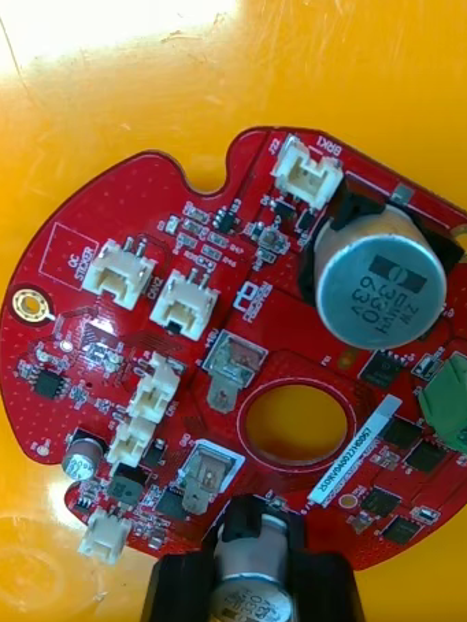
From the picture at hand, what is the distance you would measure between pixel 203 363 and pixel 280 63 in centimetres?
5.4

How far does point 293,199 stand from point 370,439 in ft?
0.167

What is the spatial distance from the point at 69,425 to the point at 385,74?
0.087 m

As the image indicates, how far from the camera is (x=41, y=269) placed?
9.5cm

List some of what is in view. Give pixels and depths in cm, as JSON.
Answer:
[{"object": "round red circuit board", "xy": [254, 356], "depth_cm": 10.0}]

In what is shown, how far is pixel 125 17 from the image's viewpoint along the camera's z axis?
3.52 inches

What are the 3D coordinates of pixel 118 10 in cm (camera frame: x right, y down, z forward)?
(-1.9, -5.0, 8.9)

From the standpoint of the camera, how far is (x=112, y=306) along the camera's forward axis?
97 mm

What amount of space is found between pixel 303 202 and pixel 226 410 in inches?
1.68

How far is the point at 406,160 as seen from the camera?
9.3 cm

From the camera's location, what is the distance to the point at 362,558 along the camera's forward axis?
0.119 metres

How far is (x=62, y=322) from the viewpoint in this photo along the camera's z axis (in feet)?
0.324

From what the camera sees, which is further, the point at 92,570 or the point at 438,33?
the point at 92,570

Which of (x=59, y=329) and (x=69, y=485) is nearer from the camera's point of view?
(x=59, y=329)

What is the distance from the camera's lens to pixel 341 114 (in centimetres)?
9.1

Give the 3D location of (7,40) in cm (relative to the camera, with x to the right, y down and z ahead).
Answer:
(-3.8, -4.6, 9.3)

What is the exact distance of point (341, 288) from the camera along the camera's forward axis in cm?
7.8
